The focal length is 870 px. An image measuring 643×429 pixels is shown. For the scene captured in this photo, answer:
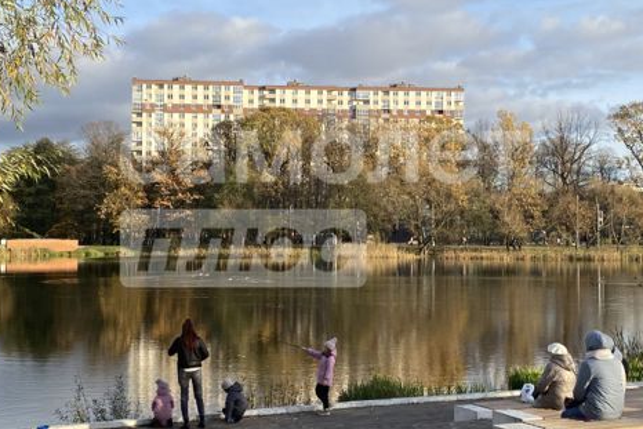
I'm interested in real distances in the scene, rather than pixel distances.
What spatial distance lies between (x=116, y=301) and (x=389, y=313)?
1098cm

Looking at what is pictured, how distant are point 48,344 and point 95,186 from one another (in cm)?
4705

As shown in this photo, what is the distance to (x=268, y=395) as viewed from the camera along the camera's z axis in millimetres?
14431

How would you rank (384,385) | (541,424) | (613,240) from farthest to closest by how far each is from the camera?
(613,240) > (384,385) > (541,424)

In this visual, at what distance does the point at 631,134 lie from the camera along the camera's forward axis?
213ft

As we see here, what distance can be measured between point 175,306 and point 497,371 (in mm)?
16287

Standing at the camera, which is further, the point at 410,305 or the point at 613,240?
the point at 613,240

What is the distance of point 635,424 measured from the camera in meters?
7.81

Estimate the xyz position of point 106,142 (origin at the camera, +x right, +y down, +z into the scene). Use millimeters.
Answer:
(-16988, -5673, 68999)

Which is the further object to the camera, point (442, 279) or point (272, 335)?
point (442, 279)

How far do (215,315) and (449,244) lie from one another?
39450 millimetres

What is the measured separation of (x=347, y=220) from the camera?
60.6 m

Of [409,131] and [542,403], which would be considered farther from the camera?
[409,131]

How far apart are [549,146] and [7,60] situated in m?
63.2

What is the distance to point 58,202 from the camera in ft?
231

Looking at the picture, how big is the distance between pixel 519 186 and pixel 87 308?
40.2m

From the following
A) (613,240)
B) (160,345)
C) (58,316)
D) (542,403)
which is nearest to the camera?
(542,403)

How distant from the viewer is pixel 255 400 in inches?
574

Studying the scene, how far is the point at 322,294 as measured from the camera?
1411 inches

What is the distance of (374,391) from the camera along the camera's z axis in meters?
13.3

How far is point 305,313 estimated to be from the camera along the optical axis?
28.9 metres

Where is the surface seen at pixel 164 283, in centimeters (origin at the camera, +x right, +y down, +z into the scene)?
(-769, 339, 4285)

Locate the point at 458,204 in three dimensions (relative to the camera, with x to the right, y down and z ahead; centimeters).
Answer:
(970, -68, 6187)
